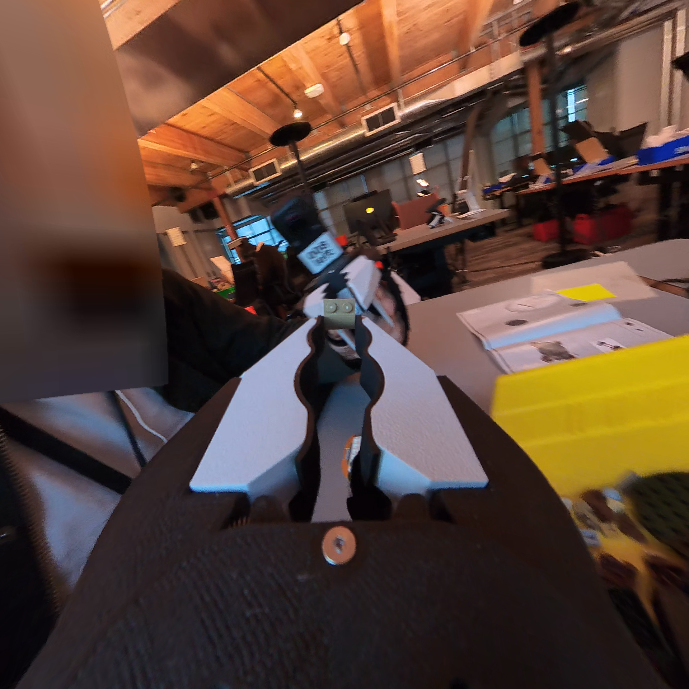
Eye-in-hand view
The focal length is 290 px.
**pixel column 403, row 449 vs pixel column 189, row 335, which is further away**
pixel column 189, row 335

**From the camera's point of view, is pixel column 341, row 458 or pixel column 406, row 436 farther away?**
pixel column 341, row 458

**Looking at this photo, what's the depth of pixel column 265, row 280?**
around 318.6cm

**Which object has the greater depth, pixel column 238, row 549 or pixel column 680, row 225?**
pixel column 680, row 225

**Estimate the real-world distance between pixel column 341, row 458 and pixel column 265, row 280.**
around 311.1cm

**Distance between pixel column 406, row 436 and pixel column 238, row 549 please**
around 4.4cm

